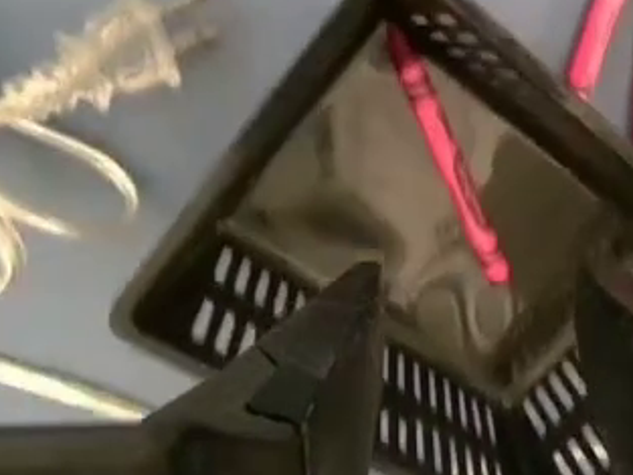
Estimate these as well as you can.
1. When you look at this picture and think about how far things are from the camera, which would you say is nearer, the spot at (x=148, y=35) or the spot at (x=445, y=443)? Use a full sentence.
Of the two, the spot at (x=148, y=35) and the spot at (x=445, y=443), the one nearest the camera is the spot at (x=148, y=35).
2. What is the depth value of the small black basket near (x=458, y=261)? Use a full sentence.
In camera coordinates, the small black basket near (x=458, y=261) has a depth of 21.8 centimetres.
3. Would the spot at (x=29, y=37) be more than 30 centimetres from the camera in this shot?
no
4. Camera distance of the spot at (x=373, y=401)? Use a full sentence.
In camera coordinates, the spot at (x=373, y=401) has a depth of 9.9 centimetres.
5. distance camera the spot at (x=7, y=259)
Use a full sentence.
The distance between the lens and the spot at (x=7, y=259) is 17.8 centimetres.
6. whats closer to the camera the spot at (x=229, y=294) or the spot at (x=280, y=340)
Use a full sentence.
Of the spot at (x=229, y=294) and the spot at (x=280, y=340), nearest the camera position is the spot at (x=280, y=340).
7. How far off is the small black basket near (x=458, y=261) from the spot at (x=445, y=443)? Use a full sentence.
The vector from the spot at (x=445, y=443) to the small black basket near (x=458, y=261) has a length of 5.8 centimetres.
